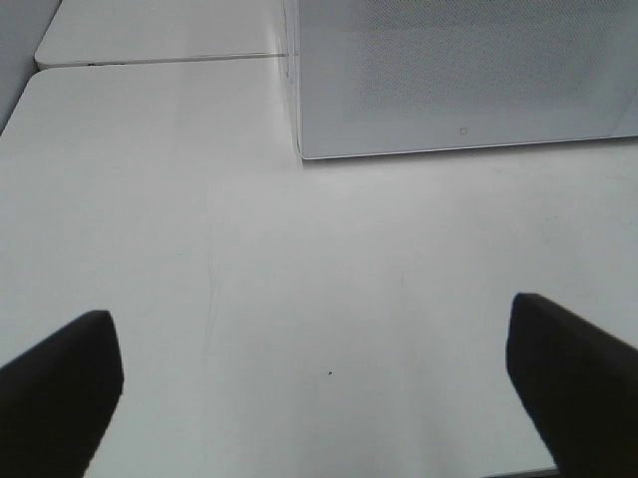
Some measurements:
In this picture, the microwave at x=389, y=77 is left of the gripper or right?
right
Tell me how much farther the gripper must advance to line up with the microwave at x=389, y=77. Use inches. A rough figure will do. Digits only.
15
